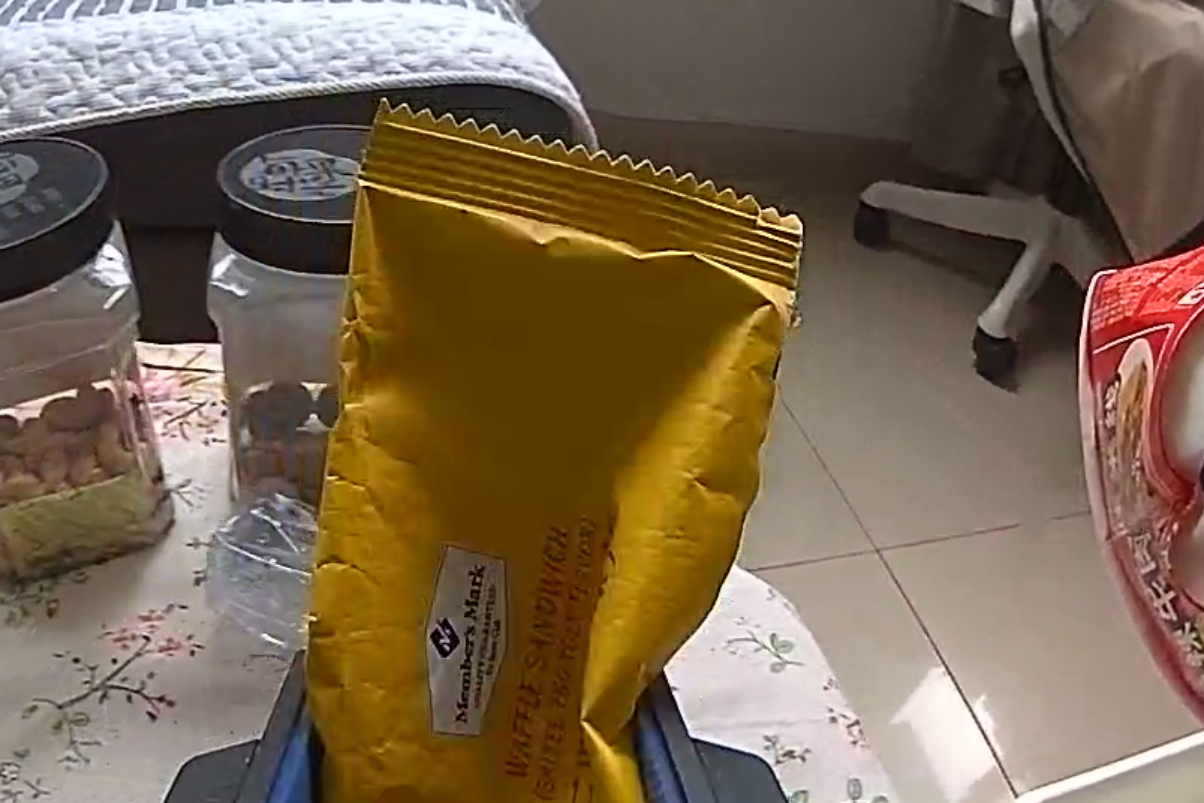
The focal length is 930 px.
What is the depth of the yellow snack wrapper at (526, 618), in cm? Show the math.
True span ≈ 4.4 cm
Edges: (311, 602), (693, 631)
Span in the image = √((693 − 311)² + (631 − 602)²) = 383 px
Distance = focal length × true span ÷ span in the image = 930 × 4.4 ÷ 383 = 10.7 cm
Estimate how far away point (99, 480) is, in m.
0.356
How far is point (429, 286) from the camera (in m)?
0.112
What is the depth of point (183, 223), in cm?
60.8
